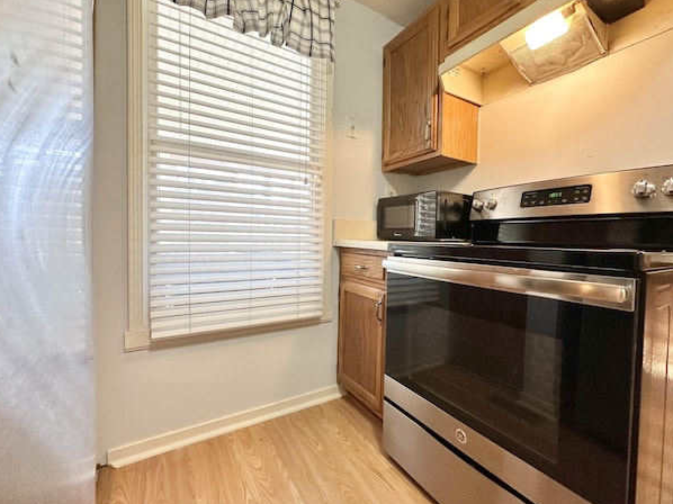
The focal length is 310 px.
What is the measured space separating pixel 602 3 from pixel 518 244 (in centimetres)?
92

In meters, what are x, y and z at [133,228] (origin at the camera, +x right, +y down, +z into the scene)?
(-0.85, -0.10, 1.29)

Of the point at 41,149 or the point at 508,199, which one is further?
the point at 508,199

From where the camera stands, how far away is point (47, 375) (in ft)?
1.31

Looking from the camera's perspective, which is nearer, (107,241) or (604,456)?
(604,456)

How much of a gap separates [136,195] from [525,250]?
4.72 ft

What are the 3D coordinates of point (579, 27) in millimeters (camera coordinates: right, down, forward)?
(926, -857, 1158)

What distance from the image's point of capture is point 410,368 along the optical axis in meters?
1.20

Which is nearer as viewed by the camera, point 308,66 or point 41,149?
point 41,149

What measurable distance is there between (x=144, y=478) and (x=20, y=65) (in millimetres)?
1486

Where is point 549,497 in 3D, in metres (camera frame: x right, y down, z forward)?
(0.54, 0.62, 0.78)

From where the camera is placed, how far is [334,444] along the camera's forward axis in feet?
4.70

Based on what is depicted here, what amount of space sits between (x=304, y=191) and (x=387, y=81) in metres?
0.92

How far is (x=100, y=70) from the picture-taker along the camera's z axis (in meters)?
1.22

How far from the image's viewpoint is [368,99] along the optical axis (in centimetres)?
192

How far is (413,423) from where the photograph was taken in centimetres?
118

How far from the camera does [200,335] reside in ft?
4.77

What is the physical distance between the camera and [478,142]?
1716 millimetres

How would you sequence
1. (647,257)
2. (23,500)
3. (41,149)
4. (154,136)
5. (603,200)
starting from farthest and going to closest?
(154,136)
(603,200)
(647,257)
(41,149)
(23,500)

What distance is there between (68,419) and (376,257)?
1228 millimetres

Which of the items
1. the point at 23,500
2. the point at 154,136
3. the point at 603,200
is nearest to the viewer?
the point at 23,500

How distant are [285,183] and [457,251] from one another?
3.22 feet

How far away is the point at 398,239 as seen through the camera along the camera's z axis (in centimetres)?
181
